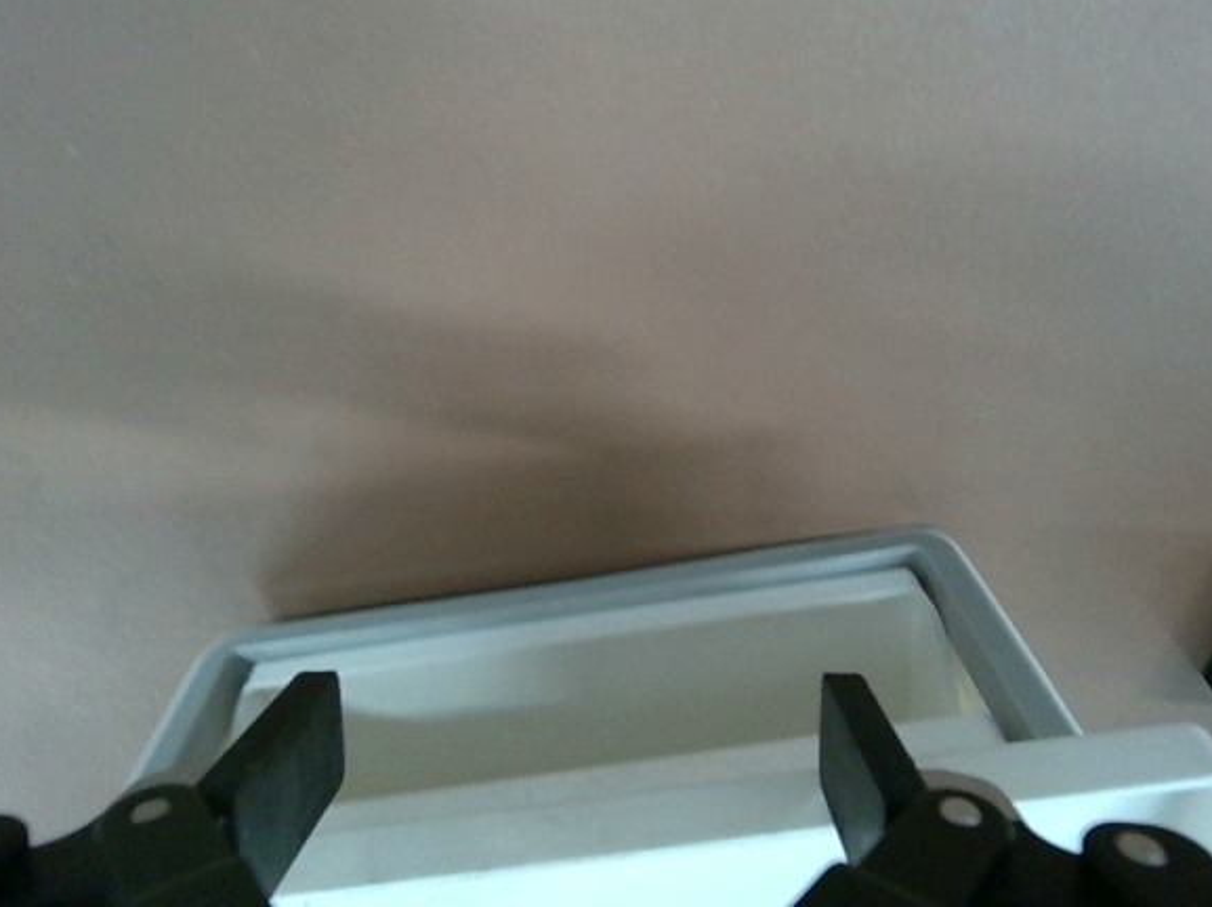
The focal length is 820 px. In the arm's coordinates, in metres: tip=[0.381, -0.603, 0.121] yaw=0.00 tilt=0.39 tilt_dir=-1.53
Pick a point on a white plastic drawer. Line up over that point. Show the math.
White plastic drawer: at (587, 685)
Where the gripper would land: (593, 416)
Error right in the picture ~ -0.006 m
Error up in the picture ~ -0.105 m
Picture right, in the arm's axes = (cos(yaw), sin(yaw)) = (cos(0.00), sin(0.00)) = (1.000, 0.000)
Picture up, in the arm's axes = (-sin(yaw), cos(yaw)) = (0.000, 1.000)
Move = error right * picture right + error up * picture up = -0.006 * (1.000, 0.000) + (-0.105) * (0.000, 1.000) = (-0.006, -0.105) m
New position = tip + move = (0.381, -0.603) + (-0.006, -0.105) = (0.375, -0.708) m
Length of the move = sqrt((-0.006)**2 + (-0.105)**2) = 0.105 m
Already lined up (within 0.02 m)? 0.105 >= 0.02, so no
